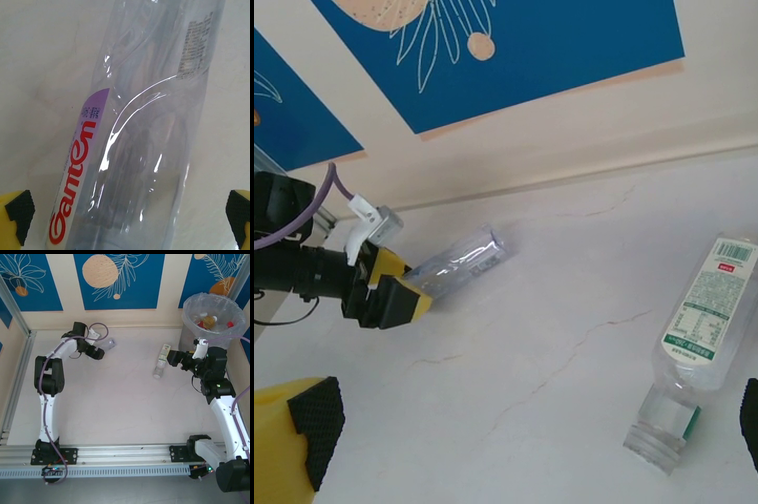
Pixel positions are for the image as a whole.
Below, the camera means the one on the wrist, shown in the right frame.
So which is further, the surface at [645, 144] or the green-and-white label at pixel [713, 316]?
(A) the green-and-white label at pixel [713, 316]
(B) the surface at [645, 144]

B

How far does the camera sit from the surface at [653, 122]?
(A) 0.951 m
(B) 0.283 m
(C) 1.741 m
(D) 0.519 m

D

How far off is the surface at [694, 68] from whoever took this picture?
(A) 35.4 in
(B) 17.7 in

B

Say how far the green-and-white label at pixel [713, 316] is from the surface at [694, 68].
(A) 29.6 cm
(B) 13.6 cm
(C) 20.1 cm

A

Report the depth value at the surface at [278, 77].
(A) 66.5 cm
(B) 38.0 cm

A

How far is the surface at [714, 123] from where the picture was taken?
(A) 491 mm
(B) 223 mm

A

